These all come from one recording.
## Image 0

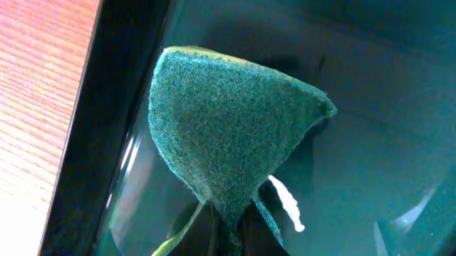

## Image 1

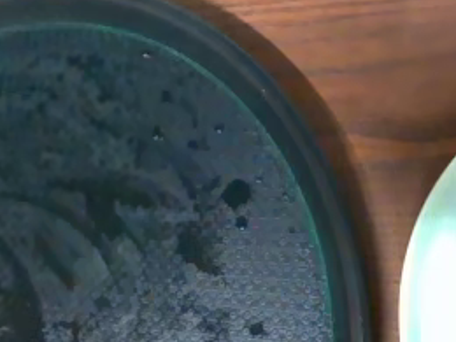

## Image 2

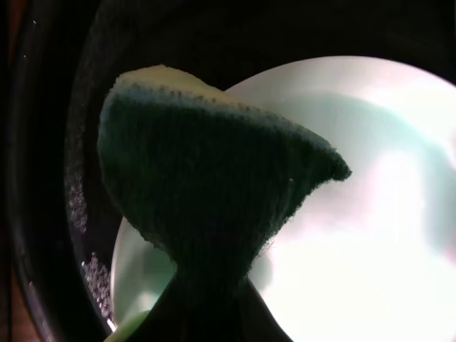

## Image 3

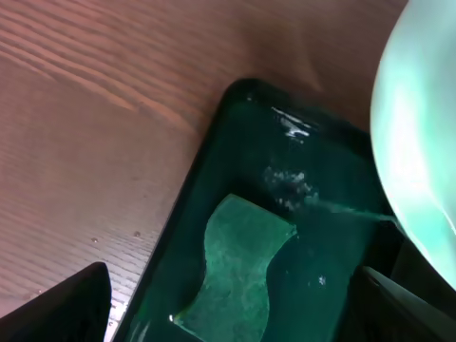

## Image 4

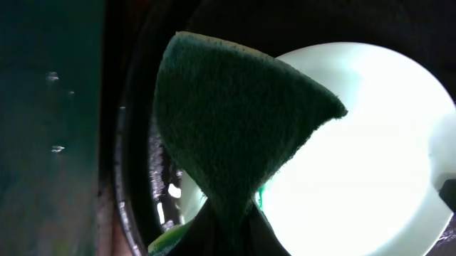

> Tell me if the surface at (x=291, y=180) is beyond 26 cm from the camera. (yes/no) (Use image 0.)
no
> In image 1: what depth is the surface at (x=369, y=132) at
~25.7 cm
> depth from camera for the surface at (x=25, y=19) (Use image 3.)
~27.5 cm
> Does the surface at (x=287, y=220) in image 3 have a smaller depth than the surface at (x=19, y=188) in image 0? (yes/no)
no
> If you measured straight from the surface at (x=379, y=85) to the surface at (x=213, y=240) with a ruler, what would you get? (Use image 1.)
~10.5 cm
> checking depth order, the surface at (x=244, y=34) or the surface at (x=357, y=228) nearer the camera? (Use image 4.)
the surface at (x=244, y=34)
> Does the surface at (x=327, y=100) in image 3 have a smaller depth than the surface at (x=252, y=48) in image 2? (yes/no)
no
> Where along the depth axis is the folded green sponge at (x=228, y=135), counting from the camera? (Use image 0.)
~8.5 cm
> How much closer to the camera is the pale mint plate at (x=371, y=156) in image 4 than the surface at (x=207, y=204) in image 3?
11.2 cm
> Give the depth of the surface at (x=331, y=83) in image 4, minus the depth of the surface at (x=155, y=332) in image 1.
-11.1 cm
